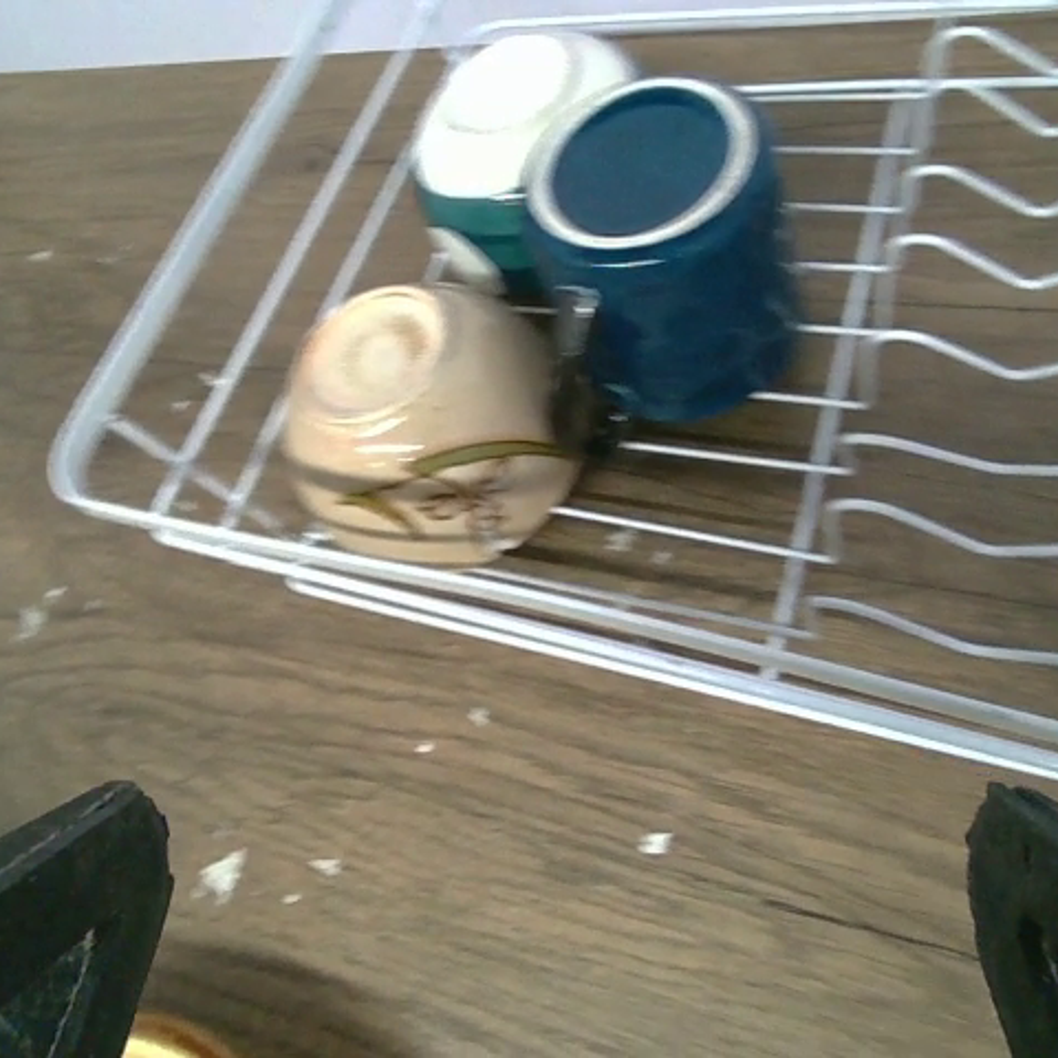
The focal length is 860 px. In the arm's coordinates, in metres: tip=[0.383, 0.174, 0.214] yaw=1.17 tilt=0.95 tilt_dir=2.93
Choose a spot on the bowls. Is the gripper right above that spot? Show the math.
Bowls: pixel (430, 419)
Where the gripper would land: (728, 935)
Offset right in the picture: about -0.077 m
Offset up in the picture: about 0.150 m
Picture right, in the arm's axes = (cos(yaw), sin(yaw)) = (cos(1.17), sin(1.17)) = (0.390, 0.921)
Picture up, in the arm's axes = (-sin(yaw), cos(yaw)) = (-0.921, 0.390)
Move = offset right * picture right + offset up * picture up = -0.077 * (0.390, 0.921) + 0.150 * (-0.921, 0.390) = (-0.168, -0.012) m
New position = tip + move = (0.383, 0.174) + (-0.168, -0.012) = (0.215, 0.162) m
Distance to move = sqrt((-0.168)^2 + (-0.012)^2) = 0.168 m
Lined up (within 0.02 m)? 0.168 >= 0.02, so no
